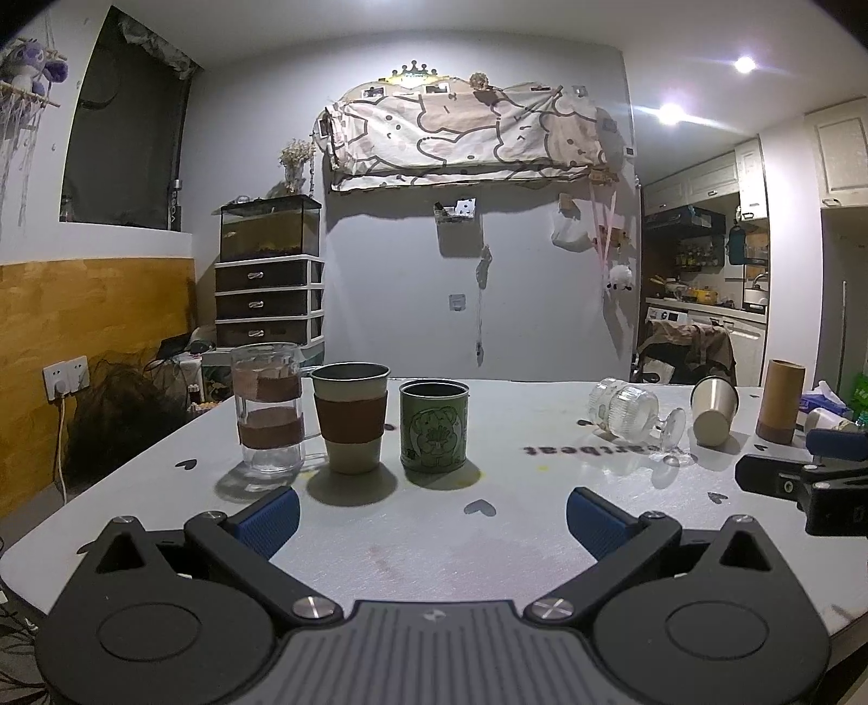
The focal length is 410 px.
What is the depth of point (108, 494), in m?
0.318
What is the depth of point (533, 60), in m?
1.077
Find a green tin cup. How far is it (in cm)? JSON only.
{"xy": [432, 405], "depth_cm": 39.7}
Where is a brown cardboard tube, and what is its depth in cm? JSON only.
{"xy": [773, 429], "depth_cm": 45.0}
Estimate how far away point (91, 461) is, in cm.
72.6
